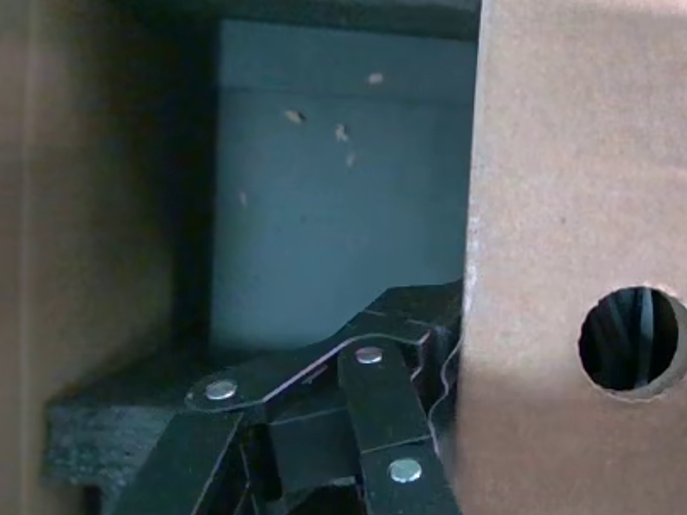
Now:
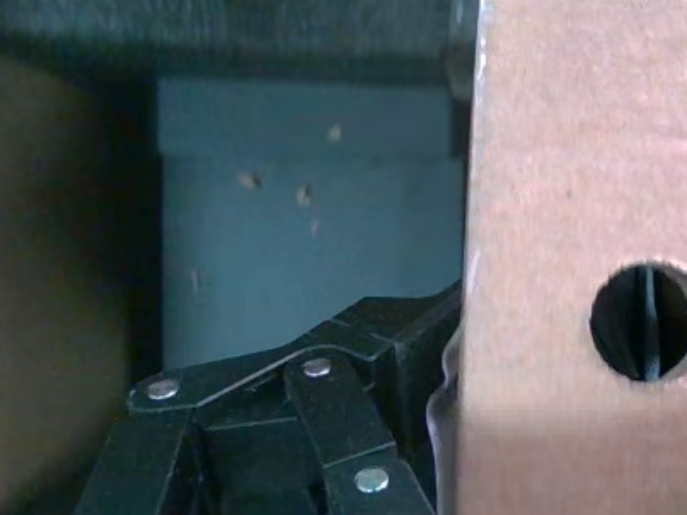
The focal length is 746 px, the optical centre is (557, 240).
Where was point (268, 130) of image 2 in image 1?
[314, 72]
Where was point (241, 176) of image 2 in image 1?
[288, 111]
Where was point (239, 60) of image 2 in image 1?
[299, 6]
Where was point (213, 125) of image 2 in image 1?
[267, 65]
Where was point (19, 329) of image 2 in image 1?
[98, 231]
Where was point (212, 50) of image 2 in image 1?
out of view
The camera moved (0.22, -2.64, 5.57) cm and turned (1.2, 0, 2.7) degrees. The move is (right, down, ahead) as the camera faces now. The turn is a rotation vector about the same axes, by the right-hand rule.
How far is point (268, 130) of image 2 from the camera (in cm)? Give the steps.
Match in image 1: (314, 72)
Lens distortion: small
With the camera's turn undone = (314, 72) rotated by (-1.2, 0, -2.7) degrees = (308, 100)
Shift in x = 308 − 268 = 40 px
Pixels from centre = 308 − 557 = -249 px
Depth = (focal length × move right − pixels from centre × move ahead) ÷ shift = (746 × 0.22 − (-249) × 5.57) ÷ 40 = (164.12 − (-1386.93)) ÷ 40 = 1551.05 ÷ 40 = 38.8 cm
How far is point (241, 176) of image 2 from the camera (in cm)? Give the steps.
Match in image 1: (288, 111)
Lens distortion: small
With the camera's turn undone = (288, 111) rotated by (-1.2, 0, -2.7) degrees = (283, 140)
Shift in x = 283 − 241 = 42 px
Pixels from centre = 283 − 557 = -274 px
Depth = (focal length × move right − pixels from centre × move ahead) ÷ shift = (746 × 0.22 − (-274) × 5.57) ÷ 42 = (164.12 − (-1526.18)) ÷ 42 = 1690.3 ÷ 42 = 40.2 cm
